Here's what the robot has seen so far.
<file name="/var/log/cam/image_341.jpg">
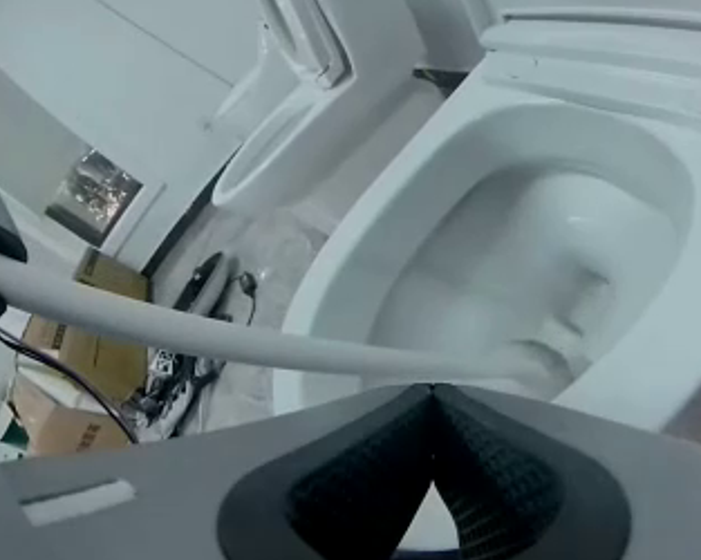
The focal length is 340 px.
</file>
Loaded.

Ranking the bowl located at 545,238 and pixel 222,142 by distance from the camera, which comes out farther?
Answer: pixel 222,142
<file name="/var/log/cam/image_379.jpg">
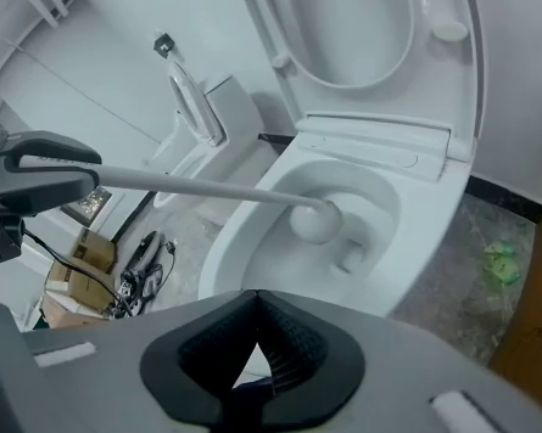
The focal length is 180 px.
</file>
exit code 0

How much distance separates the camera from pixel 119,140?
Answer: 175 centimetres
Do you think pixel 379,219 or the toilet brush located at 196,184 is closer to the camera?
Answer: the toilet brush located at 196,184
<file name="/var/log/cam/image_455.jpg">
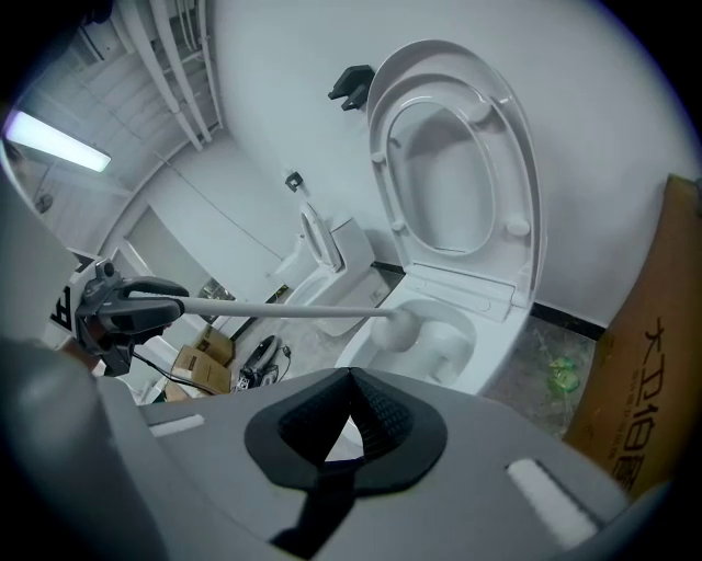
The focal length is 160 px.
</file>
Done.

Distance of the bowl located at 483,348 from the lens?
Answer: 27 centimetres
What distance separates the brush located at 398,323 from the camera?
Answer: 31 centimetres
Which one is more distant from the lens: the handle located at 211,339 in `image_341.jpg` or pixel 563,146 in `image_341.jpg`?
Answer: pixel 563,146 in `image_341.jpg`
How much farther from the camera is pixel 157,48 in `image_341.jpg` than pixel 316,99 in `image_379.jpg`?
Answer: 152 centimetres
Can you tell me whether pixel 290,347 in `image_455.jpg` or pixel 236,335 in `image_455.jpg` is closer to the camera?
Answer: pixel 290,347 in `image_455.jpg`
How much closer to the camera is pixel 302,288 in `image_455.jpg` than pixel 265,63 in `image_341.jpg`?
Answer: 28 centimetres
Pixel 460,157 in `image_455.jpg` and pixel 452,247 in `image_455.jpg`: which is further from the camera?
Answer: pixel 452,247 in `image_455.jpg`
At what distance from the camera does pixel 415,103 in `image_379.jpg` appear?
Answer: 21 centimetres
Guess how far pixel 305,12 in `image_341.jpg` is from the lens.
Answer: 61 centimetres
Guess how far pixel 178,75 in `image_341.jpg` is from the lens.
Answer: 201 centimetres
